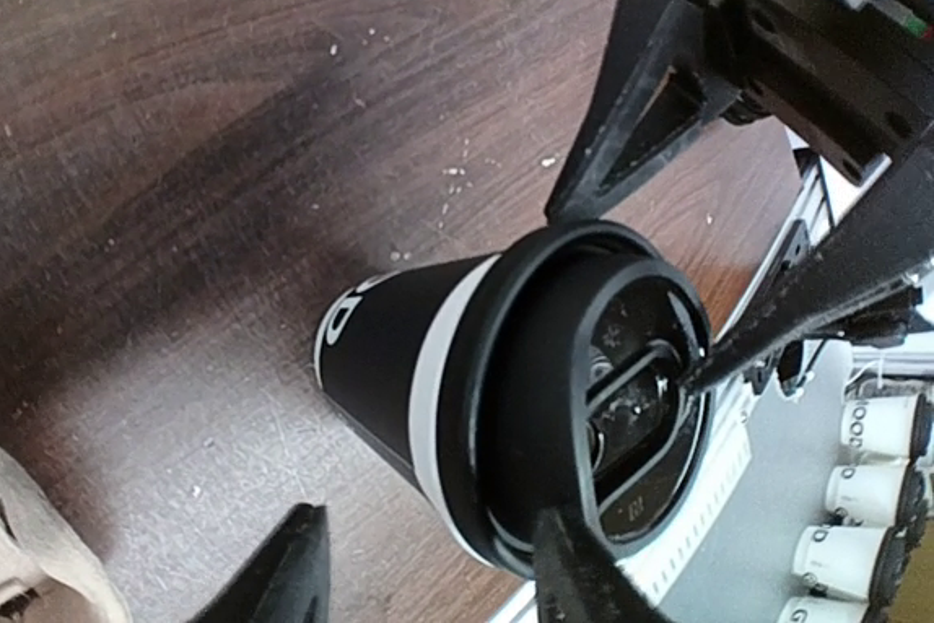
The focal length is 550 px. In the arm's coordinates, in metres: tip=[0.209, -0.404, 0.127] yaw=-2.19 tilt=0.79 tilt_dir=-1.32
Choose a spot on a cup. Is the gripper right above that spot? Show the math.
Cup: at (415, 371)
Where the gripper would land: (263, 428)
Gap right in the image ≈ 0.009 m
Gap up in the image ≈ 0.029 m
Image right, in the arm's axes = (cos(yaw), sin(yaw)) = (cos(-2.19), sin(-2.19)) = (-0.580, -0.814)
Image up, in the arm's axes = (-sin(yaw), cos(yaw)) = (0.814, -0.580)
Move = gap right · image right + gap up · image up = 0.009 · (-0.580, -0.814) + 0.029 · (0.814, -0.580) = (0.018, -0.024) m
Target = tip + move = (0.209, -0.404) + (0.018, -0.024) = (0.227, -0.428) m
Length of the move = √(0.018² + (-0.024)²) = 0.030 m
Lined up (within 0.02 m)? 0.030 ≥ 0.02, so no
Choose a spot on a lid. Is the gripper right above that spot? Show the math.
Lid: at (607, 394)
Where the gripper would land: (263, 428)
Gap right in the image ≈ 0.035 m
Gap up in the image ≈ 0.025 m
Image right, in the arm's axes = (cos(yaw), sin(yaw)) = (cos(-2.19), sin(-2.19)) = (-0.580, -0.814)
Image up, in the arm's axes = (-sin(yaw), cos(yaw)) = (0.814, -0.580)
Move = gap right · image right + gap up · image up = 0.035 · (-0.580, -0.814) + 0.025 · (0.814, -0.580) = (0.000, -0.043) m
Target = tip + move = (0.209, -0.404) + (0.000, -0.043) = (0.209, -0.447) m
Length of the move = √(0.000² + (-0.043)²) = 0.043 m
Lined up (within 0.02 m)? 0.043 ≥ 0.02, so no
